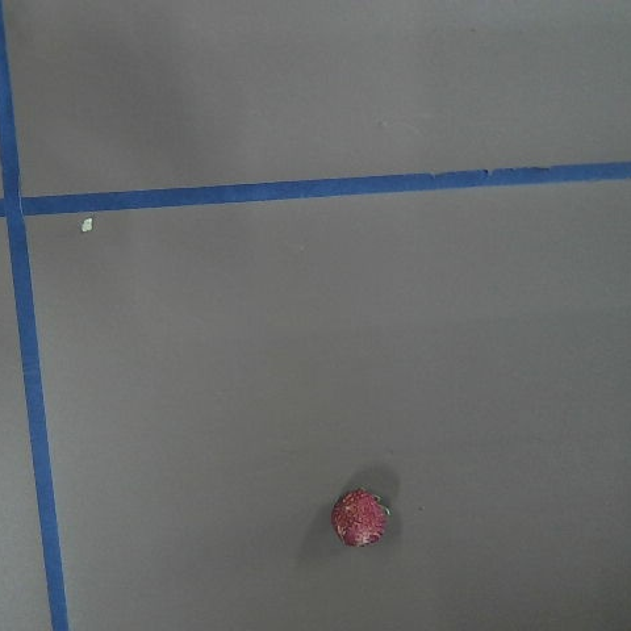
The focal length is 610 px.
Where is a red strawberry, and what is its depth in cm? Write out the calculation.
Position in the image: (358, 518)
Opposite edges: (339, 538), (379, 498)
Span in the image = √((379 − 339)² + (538 − 498)²) = 57 px
Real span ≈ 3.3 cm
Distance = focal length × real span / span in the image = 610 × 3.3 / 57 = 35.3 cm
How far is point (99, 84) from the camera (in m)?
0.328
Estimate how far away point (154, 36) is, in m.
0.326
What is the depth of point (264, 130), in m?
0.336
